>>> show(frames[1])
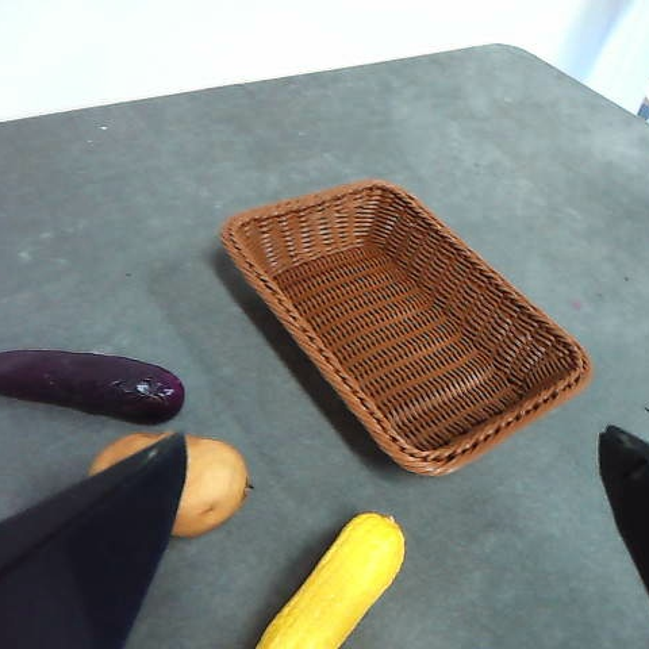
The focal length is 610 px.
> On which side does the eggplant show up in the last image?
Left
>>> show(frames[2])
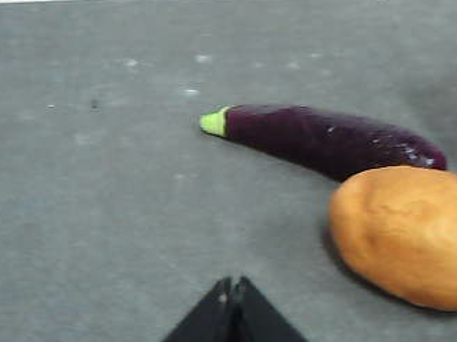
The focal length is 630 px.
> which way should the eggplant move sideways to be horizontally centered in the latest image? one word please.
Left
